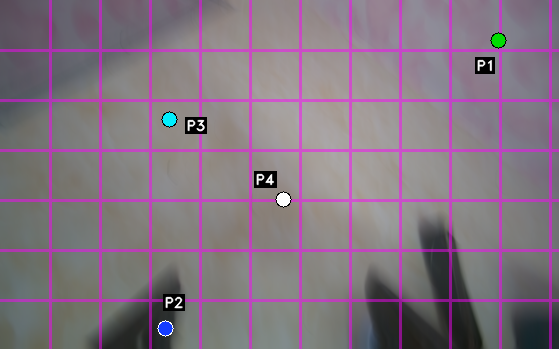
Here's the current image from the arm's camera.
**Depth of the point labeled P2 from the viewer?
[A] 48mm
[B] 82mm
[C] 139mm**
[B]

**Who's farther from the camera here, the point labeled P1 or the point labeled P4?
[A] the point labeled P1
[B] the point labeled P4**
[A]

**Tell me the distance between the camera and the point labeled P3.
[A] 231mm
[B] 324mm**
[A]

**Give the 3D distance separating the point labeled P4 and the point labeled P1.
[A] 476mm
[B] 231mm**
[A]

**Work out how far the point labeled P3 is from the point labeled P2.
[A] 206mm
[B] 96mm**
[A]

